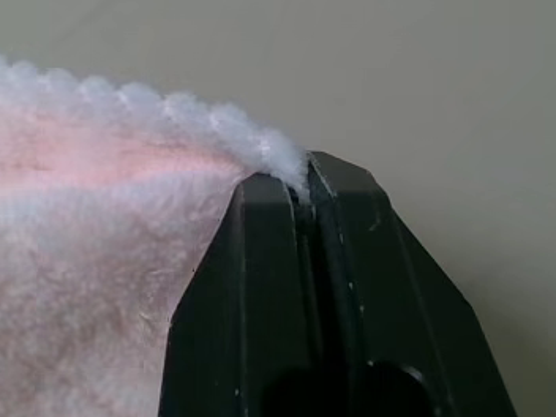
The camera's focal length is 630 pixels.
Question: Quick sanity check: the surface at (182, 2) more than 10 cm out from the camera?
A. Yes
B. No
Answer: A.

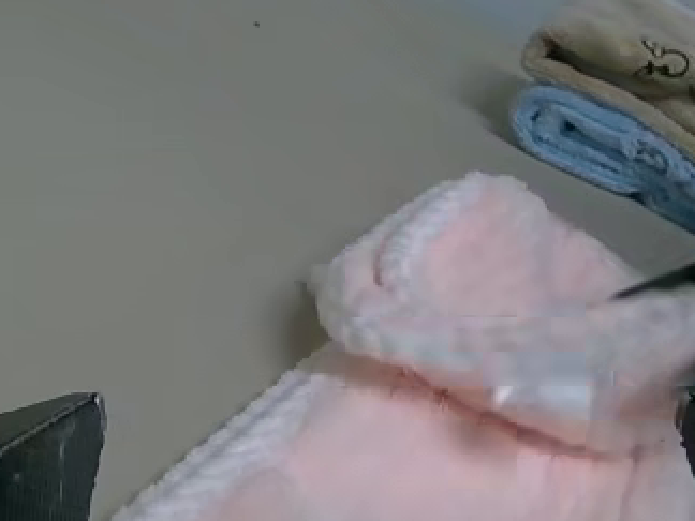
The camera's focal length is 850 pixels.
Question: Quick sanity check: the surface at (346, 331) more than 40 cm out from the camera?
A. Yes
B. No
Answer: B.

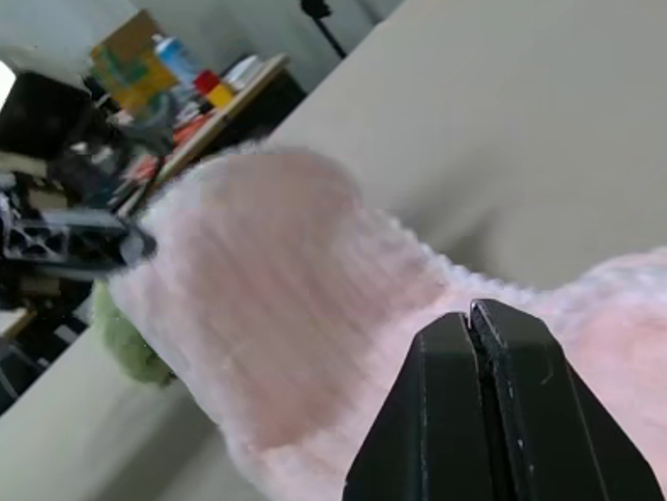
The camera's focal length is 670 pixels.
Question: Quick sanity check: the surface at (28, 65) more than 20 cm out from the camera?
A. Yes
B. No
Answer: A.

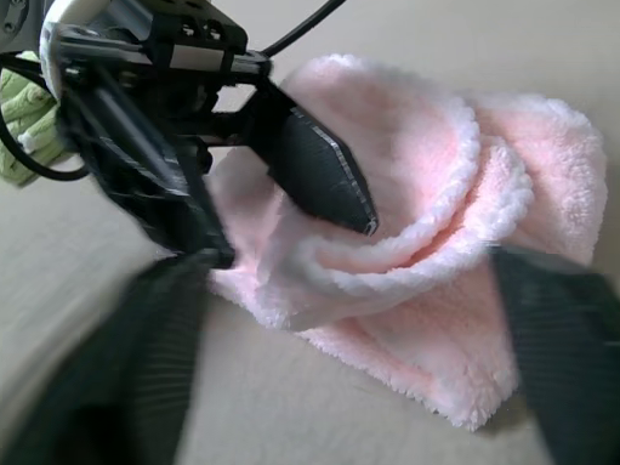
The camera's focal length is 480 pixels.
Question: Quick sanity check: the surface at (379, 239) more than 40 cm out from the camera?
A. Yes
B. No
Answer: B.

